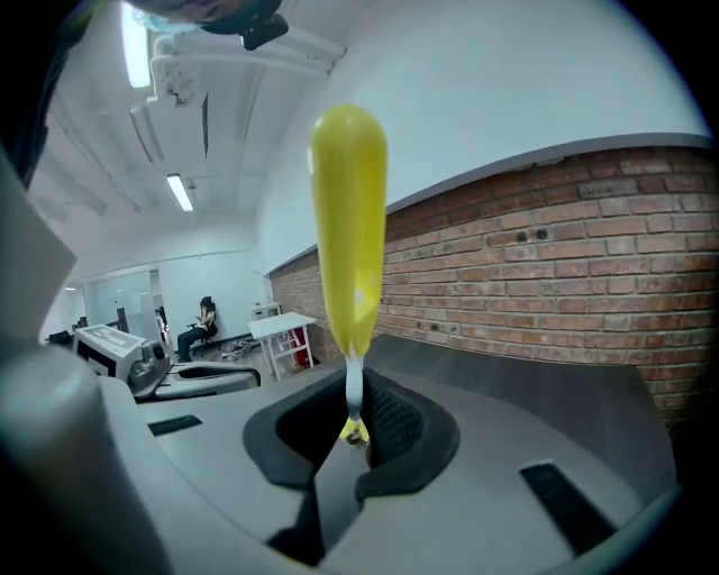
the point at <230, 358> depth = 220.6 cm
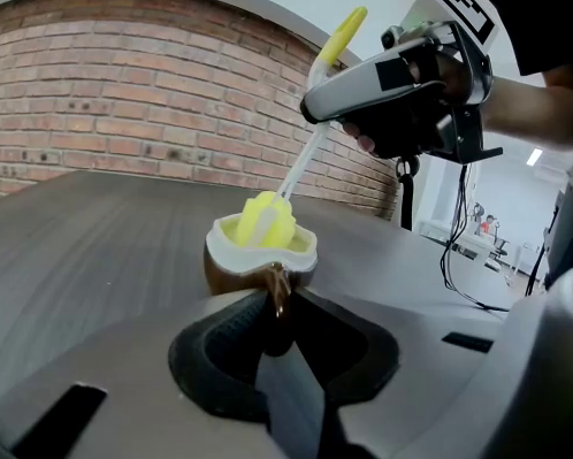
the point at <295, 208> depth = 53.6 cm
